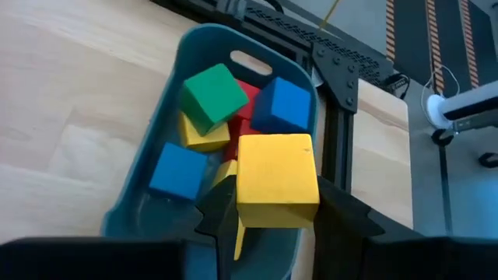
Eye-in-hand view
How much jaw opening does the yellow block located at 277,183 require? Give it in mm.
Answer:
29
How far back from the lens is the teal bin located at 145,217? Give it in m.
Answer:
0.165
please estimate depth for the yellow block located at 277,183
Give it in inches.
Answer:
3.6
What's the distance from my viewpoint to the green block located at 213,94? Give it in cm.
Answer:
14.6
